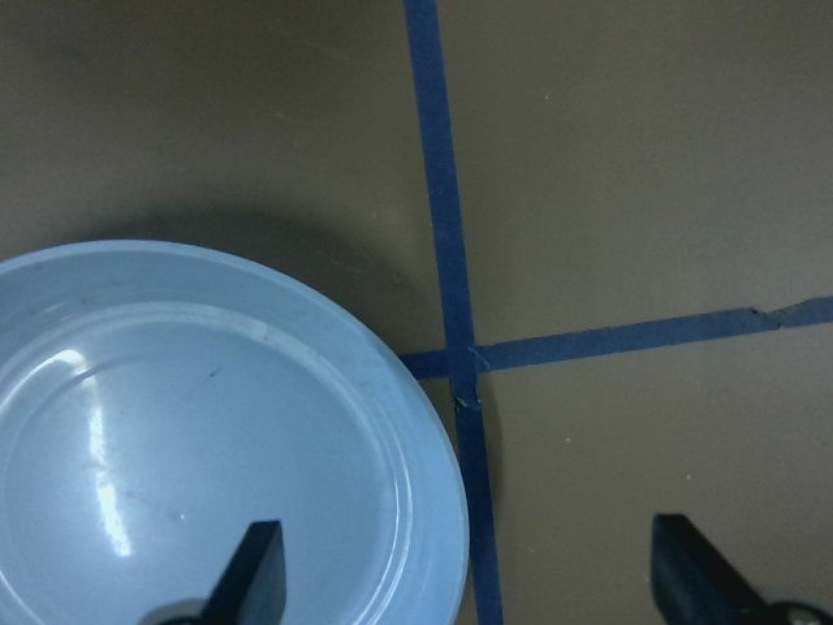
Q: Could you tell me the side and height adjustment to line the gripper up with the blue plate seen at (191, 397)? Use inches. Return JSON. Count right and down as positive.
A: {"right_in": -3.5, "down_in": -1.0}
Q: How far in front of the end effector tip, along its axis, is the blue plate? Use inches. Return JSON.
A: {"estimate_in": 1.7}
